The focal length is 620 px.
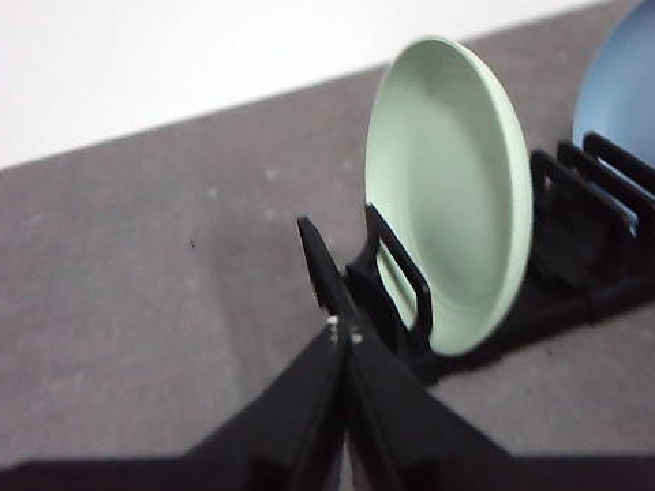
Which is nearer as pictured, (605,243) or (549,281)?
(605,243)

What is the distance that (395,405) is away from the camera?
9.2 cm

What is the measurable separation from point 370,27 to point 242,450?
0.782m

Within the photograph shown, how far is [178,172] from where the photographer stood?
688 mm

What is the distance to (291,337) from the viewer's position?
1.526ft

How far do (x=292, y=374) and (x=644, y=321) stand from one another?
1.255ft

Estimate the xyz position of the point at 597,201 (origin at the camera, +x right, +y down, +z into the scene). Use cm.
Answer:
(18.1, -3.0, 41.3)

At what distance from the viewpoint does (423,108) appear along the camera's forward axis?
0.428 metres

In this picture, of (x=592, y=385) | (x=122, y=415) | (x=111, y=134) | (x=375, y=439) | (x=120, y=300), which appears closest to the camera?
(x=375, y=439)

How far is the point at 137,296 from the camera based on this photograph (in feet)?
1.749

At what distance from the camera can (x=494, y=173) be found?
358 mm

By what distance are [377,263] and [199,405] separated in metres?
0.164

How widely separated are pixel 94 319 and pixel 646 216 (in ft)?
1.383

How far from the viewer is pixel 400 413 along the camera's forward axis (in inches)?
3.55

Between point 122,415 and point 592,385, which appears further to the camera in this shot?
point 122,415

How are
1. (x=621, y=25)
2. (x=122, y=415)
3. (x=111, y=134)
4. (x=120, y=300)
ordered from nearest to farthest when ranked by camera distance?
(x=122, y=415) < (x=621, y=25) < (x=120, y=300) < (x=111, y=134)

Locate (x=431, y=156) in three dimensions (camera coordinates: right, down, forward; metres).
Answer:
(0.073, -0.063, 0.430)

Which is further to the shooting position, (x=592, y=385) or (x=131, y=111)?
(x=131, y=111)

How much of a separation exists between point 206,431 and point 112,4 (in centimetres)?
51.6

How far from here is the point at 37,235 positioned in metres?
0.638

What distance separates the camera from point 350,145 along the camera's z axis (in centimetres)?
67.2

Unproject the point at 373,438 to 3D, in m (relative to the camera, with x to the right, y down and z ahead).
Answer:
(0.007, 0.027, 0.090)
